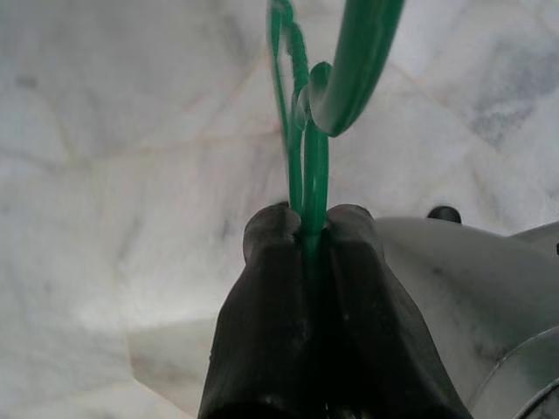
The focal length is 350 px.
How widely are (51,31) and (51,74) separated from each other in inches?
2.71

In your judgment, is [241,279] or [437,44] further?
[437,44]

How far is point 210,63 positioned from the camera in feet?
1.937

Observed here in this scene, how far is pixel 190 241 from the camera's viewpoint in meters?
0.609

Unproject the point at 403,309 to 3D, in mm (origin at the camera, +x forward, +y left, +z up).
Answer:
(62, -21, -18)

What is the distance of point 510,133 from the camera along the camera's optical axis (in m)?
0.651

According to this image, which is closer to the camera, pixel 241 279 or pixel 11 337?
pixel 241 279

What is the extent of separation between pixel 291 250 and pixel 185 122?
1.870 ft

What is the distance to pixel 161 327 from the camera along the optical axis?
0.610 meters

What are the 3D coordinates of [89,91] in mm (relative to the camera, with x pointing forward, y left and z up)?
(585, 325, 201)

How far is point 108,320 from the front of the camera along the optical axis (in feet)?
1.995

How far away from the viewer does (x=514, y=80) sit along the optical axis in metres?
0.647

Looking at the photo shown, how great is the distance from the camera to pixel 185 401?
0.629 meters

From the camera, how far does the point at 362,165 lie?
61.9 cm

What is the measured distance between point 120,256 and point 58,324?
0.163 metres

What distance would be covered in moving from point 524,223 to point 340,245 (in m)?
0.739

